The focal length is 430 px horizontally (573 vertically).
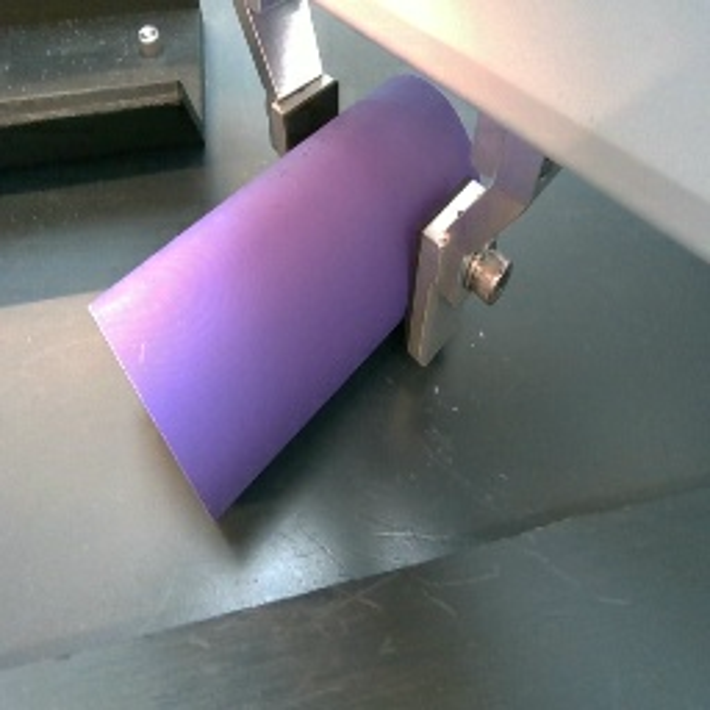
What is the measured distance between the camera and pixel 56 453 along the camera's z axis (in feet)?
0.425

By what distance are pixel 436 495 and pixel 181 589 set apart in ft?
0.242

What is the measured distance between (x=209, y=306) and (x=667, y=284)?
163 millimetres

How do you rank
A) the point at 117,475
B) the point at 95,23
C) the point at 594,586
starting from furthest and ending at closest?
the point at 95,23, the point at 117,475, the point at 594,586

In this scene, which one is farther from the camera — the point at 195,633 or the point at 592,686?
the point at 195,633

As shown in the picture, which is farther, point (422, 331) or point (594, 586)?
point (422, 331)

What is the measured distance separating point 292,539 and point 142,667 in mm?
42

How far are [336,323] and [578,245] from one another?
10.6 centimetres

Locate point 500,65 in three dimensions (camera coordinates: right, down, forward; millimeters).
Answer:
(23, -33, 66)

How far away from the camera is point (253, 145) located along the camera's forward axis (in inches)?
7.34

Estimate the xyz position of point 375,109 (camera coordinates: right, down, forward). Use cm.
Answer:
(0.9, -6.0, 14.0)

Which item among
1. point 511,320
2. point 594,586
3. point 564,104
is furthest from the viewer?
point 511,320

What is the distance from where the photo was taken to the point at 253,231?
11.8 cm

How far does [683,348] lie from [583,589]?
94 mm

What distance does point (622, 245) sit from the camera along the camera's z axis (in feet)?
0.550

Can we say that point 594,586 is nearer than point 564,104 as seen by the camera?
No

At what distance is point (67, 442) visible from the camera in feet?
0.430

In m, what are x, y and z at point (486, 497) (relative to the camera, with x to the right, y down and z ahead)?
(0.041, 0.032, 0.127)

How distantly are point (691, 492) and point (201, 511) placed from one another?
0.448ft

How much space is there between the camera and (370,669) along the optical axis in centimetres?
8.6

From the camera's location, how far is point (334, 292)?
0.400 ft

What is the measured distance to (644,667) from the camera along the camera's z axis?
3.09 inches

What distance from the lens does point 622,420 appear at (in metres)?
0.138
